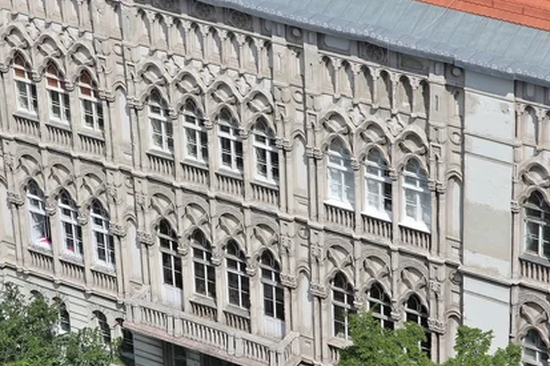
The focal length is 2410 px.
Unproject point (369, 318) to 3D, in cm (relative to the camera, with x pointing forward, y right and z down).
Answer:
(7649, 300, 431)

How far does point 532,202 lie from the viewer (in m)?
76.4

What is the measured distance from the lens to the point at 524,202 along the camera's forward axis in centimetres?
7642

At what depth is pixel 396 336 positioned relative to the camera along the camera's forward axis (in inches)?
3002

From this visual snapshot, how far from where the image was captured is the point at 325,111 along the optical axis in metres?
79.4

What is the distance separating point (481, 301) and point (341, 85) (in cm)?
839

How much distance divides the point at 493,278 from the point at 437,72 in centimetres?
713

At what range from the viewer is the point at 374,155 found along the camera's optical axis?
79337 mm

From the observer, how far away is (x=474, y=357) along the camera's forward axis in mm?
74978

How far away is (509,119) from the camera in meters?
75.3

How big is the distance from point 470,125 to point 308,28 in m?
6.28

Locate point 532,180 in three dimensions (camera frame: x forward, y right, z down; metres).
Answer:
(75.80, 8.06, -0.08)

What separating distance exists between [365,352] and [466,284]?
5.22 meters

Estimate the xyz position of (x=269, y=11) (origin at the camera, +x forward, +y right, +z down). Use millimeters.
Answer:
(78361, -173, -5581)

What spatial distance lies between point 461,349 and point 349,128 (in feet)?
28.4

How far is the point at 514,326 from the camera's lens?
78.3 meters

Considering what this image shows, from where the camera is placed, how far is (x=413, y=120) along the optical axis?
7762 centimetres

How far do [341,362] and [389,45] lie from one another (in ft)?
33.3
